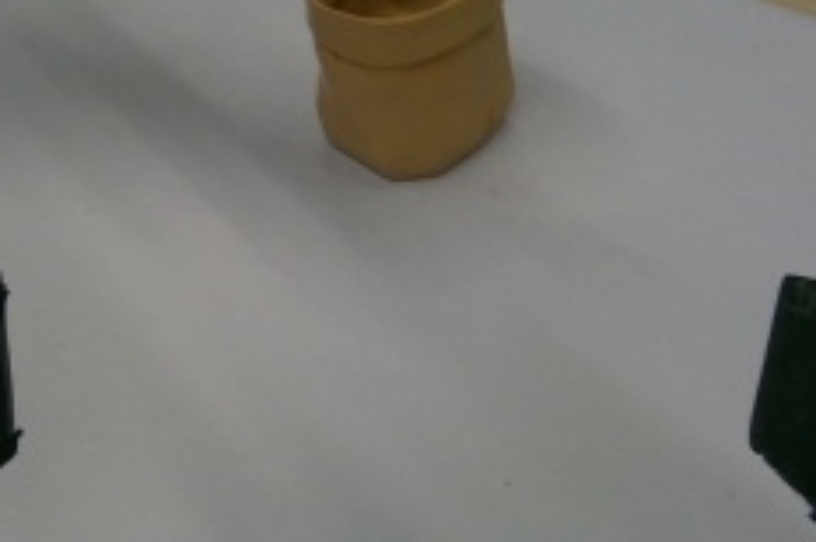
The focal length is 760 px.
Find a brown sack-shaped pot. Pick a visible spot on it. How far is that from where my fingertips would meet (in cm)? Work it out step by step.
Where the fingertips would meet: at (363, 278), depth ~ 11.2 cm
Brown sack-shaped pot: at (411, 33), depth ~ 27.1 cm
Forward = object depth - fingertip depth = 27.1 - 11.2 = 15.9 cm
Right of the fingertips ~ 3.0 cm
Down from the fingertips ~ -7.8 cm
Distance = sqrt(forward**2 + right**2 + down**2) = sqrt(15.9**2 + 3.0**2 + (-7.8)**2) = 18.0 cm
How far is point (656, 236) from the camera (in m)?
0.283
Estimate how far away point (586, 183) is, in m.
0.307
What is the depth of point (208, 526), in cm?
22.7
